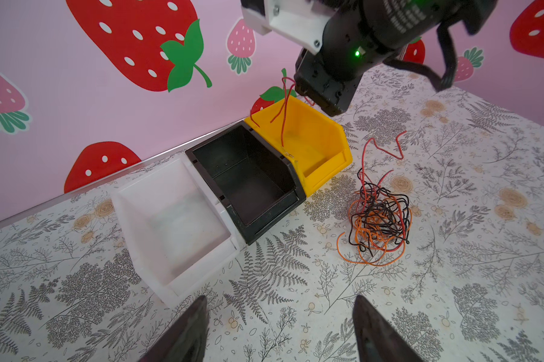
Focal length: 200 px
Q: With the translucent white bin near 180,231 as the goal, is the required motion of the yellow bin near 317,151 to the left or to the right in the image?
A) left B) right
A: A
Q: Imagine sliding the yellow bin near 317,151 to where the black bin near 250,176 is: how far left/right, up/down and forward/back does it go, by the camera's axes?
A) right 0.139 metres, up 0.052 metres, back 0.027 metres B) right 0.139 metres, down 0.052 metres, back 0.027 metres C) left 0.139 metres, up 0.052 metres, back 0.027 metres D) left 0.139 metres, down 0.052 metres, back 0.027 metres
A: D
Q: quick one: in the image, would the translucent white bin near 180,231 go down or up to get to the black bin near 250,176?
A) down B) up
A: B
Q: Along the gripper's pointing axis, does a displacement of 0.3 metres bring the fingertips beyond the plane level with the translucent white bin near 180,231?
A) No B) Yes
A: B
